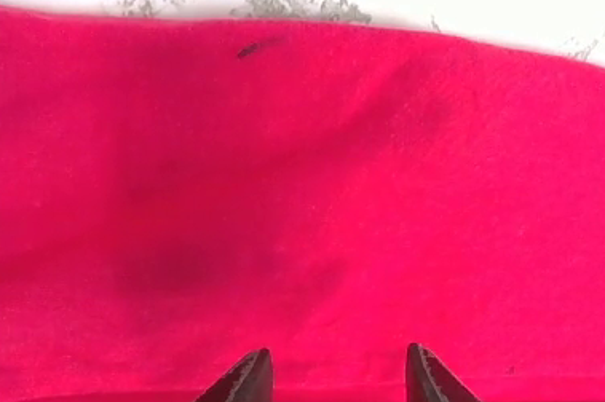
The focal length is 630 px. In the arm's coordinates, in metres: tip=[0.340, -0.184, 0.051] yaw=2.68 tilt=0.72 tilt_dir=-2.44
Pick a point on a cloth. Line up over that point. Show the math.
Cloth: pixel (80, 209)
Spot straight below the gripper: (298, 326)
Gap right in the image ≈ -0.055 m
Gap up in the image ≈ 0.036 m
Image right, in the arm's axes = (cos(yaw), sin(yaw)) = (cos(2.68), sin(2.68)) = (-0.895, 0.445)
Image up, in the arm's axes = (-sin(yaw), cos(yaw)) = (-0.445, -0.895)
Move = gap right × image right + gap up × image up = -0.055 × (-0.895, 0.445) + 0.036 × (-0.445, -0.895) = (0.033, -0.057) m
Target = tip + move = (0.340, -0.184) + (0.033, -0.057) = (0.373, -0.241) m
Distance to move = √(0.033² + (-0.057)²) = 0.066 m
Lined up to begin with (within 0.02 m)? 0.066 ≥ 0.02, so no
